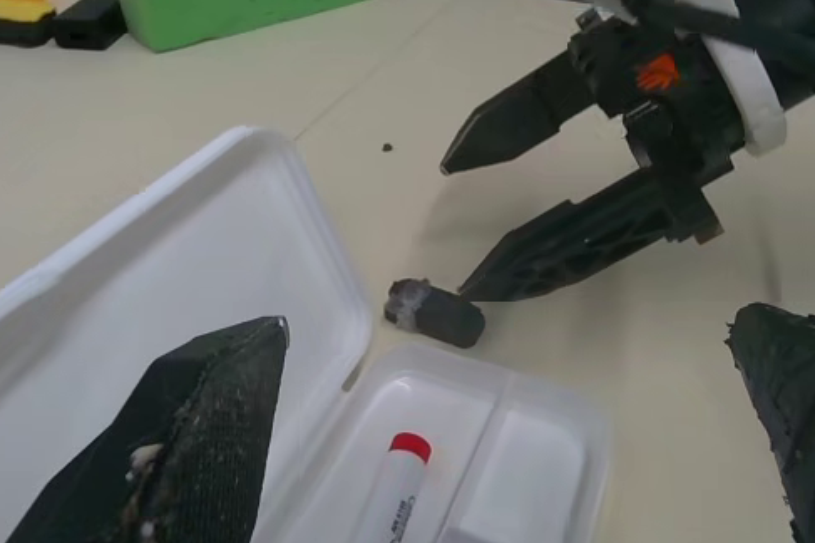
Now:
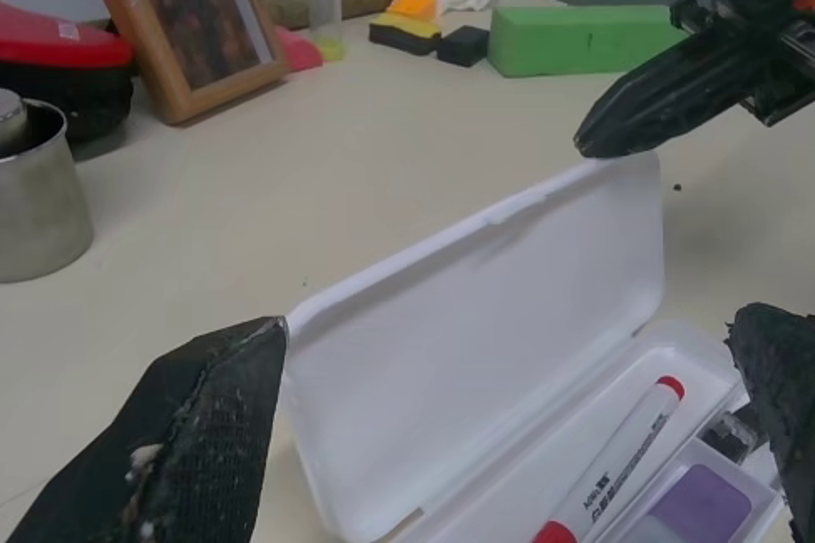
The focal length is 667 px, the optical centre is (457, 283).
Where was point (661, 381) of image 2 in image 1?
[397, 444]
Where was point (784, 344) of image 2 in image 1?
on the gripper
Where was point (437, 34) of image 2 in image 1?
[49, 13]
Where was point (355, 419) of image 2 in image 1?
out of view
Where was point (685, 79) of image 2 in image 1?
moved
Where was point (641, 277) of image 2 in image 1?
[334, 304]
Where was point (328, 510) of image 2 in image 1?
out of view
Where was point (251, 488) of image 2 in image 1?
on the gripper
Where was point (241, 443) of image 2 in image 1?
on the gripper
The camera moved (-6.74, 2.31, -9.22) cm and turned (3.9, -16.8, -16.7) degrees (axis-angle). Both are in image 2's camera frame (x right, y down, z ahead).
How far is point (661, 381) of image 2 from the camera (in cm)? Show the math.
Match in image 1: (397, 444)
Lens distortion: small
Without the rotation = (397, 444) rotated by (-3.9, 16.8, 16.7) degrees = (540, 498)
Parallax in x = 540 - 661 = -121 px
Pixels from centre = 540 - 457 = 83 px
Depth = (focal length × move right - pixels from centre × move ahead) / parallax = (667 × (-6.74) - 83 × (-9.22)) / (-121) = (-4495.58 - (-765.26)) / (-121) = -3730.32 / (-121) = 30.8 cm
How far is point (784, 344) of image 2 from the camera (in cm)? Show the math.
Match in image 1: it moves with the camera, so can't triangulate
Estimated depth ≈ 8.8 cm
